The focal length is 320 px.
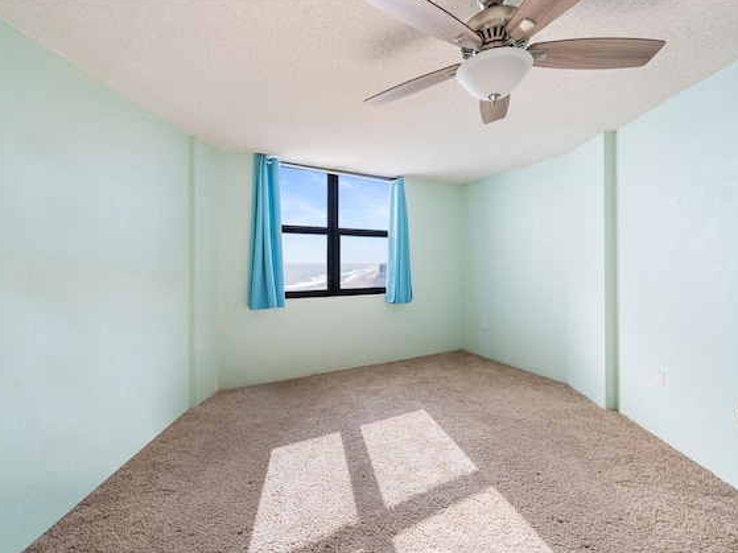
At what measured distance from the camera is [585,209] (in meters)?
2.52

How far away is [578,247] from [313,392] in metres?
2.59

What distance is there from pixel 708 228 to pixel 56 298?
3231mm

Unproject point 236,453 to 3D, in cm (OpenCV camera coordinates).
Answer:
(-77, 104, 192)

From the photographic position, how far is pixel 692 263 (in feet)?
5.59

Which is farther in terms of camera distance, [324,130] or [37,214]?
[324,130]

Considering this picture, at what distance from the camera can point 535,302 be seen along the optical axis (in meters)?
3.14

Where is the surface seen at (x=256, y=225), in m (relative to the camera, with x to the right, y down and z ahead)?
(-1.00, -0.46, 2.94)

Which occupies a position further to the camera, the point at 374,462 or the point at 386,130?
the point at 386,130

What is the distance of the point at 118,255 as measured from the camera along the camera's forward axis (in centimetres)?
184

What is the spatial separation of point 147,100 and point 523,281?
3388mm

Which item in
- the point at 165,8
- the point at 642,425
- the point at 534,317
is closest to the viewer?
the point at 165,8

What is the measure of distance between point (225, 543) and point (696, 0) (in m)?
2.74

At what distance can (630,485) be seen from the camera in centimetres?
151

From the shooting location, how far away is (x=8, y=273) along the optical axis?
1317 millimetres

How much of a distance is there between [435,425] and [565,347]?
155 cm

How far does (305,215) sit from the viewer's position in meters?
3.33

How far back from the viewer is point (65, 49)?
1504mm

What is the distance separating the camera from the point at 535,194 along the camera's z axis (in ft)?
10.2

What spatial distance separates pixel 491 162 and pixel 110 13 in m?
2.85

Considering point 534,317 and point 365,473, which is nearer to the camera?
point 365,473

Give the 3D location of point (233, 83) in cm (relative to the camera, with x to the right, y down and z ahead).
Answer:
(-72, -103, 175)

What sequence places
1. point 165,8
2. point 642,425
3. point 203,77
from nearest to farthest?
point 165,8 < point 203,77 < point 642,425
